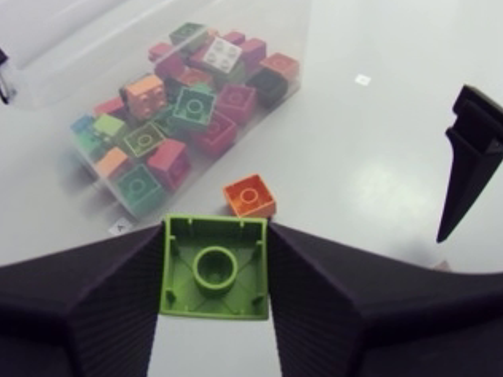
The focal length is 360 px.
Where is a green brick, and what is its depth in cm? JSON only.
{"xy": [217, 253], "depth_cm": 10.0}
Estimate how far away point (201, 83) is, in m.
0.252
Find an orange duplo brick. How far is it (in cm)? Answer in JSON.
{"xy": [249, 196], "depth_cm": 28.0}
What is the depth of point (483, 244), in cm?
22.3
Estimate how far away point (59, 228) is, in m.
0.305
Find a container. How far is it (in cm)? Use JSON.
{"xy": [150, 38], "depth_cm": 17.8}
